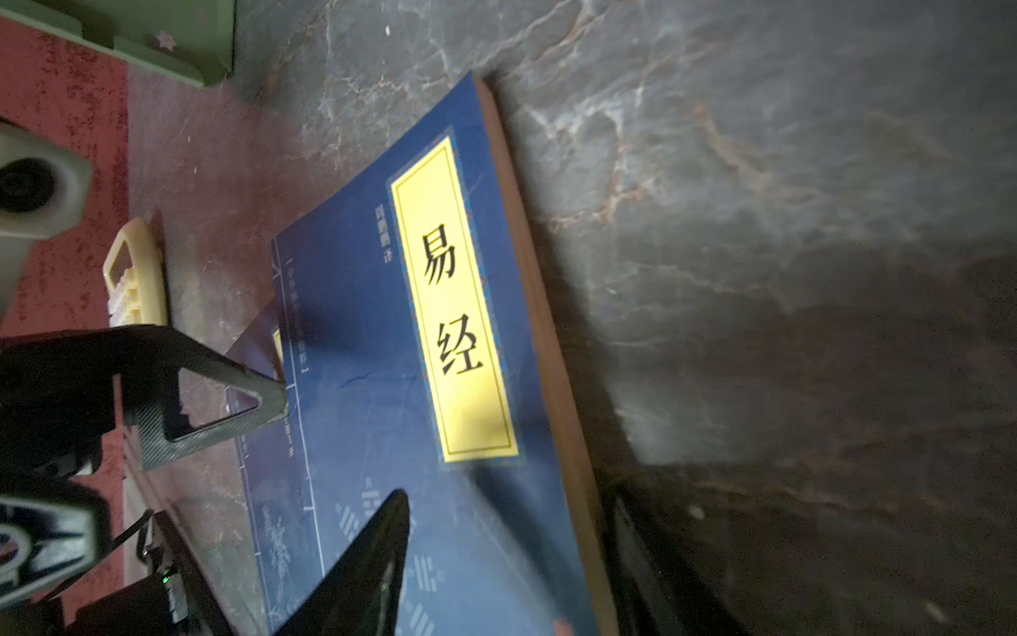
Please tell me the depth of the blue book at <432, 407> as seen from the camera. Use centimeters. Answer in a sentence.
The camera is 11.5 cm from the blue book at <432, 407>.

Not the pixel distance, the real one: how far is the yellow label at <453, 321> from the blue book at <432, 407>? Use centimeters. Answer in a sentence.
My estimate is 2.8 cm.

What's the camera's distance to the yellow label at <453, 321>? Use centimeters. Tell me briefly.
10.9 cm, roughly.

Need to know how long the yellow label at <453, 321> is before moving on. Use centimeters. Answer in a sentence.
I'd guess 9.0 cm.

